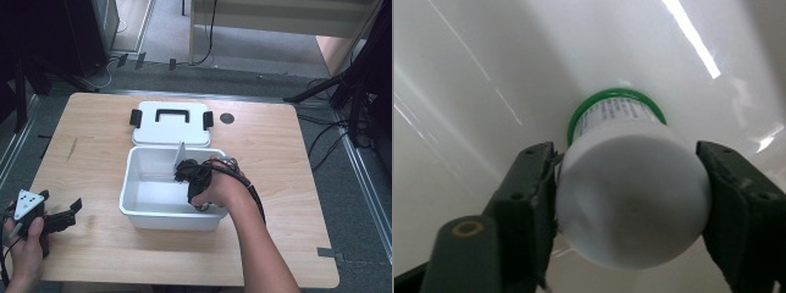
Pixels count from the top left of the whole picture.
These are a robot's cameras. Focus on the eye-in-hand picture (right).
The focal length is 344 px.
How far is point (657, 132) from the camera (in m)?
0.08
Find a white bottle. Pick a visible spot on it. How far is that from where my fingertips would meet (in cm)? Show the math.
Where the fingertips would meet: pixel (625, 170), depth: about 11.2 cm
White bottle: pixel (627, 191), depth: about 8.3 cm
Forward = object depth - fingertip depth = 8.3 - 11.2 = -2.9 cm
Right of the fingertips: about -0.2 cm
Down from the fingertips: about 0.3 cm
Straight-line distance = sqrt(forward^2 + right^2 + down^2) = sqrt((-2.9)^2 + (-0.2)^2 + 0.3^2) = 2.9 cm
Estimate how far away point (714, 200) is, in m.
0.09
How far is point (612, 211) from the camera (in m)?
0.08
